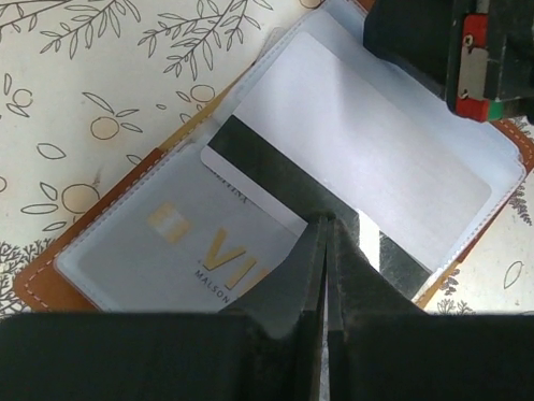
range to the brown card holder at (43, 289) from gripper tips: 8.5 cm
